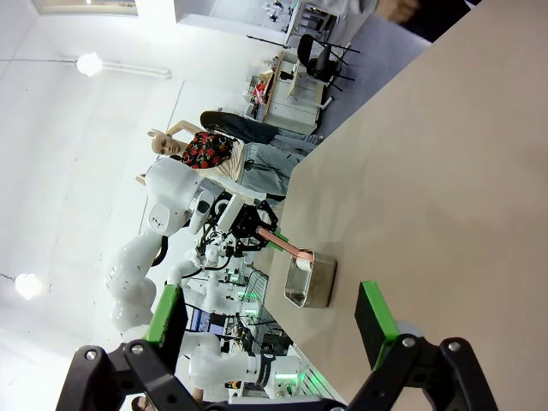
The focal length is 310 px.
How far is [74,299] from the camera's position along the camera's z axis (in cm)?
367.5

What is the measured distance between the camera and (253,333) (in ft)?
6.779

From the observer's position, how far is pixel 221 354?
3.321 feet

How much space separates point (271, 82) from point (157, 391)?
161.94 inches

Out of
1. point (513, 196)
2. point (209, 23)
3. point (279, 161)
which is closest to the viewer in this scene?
point (513, 196)

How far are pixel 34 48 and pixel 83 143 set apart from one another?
1.858m

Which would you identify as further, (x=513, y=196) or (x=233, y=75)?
(x=233, y=75)

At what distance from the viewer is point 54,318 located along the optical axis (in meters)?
3.528

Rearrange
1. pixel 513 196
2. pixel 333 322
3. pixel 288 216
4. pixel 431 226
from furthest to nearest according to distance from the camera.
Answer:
pixel 288 216 > pixel 333 322 > pixel 431 226 > pixel 513 196

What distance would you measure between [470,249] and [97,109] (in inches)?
190.43

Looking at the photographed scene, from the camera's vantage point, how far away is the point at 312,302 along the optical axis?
605 mm

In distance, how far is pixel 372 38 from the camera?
2.739 m

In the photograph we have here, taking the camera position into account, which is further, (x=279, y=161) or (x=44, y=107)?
(x=44, y=107)

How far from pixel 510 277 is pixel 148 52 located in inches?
180.88

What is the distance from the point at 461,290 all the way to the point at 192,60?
172.73 inches

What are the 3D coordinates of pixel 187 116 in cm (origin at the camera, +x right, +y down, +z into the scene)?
(-129.6, -140.1, 432.8)

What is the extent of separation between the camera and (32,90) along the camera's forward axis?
3.479 m

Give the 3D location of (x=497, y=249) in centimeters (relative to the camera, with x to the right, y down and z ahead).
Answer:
(21.9, 3.9, 25.0)

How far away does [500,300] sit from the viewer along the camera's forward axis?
0.750 ft

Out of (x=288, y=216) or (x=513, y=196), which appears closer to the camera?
(x=513, y=196)

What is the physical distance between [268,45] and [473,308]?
12.747 feet

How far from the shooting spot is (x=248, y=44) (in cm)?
348.3

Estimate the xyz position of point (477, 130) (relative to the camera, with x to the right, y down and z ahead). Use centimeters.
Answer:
(24.2, -9.6, 30.8)
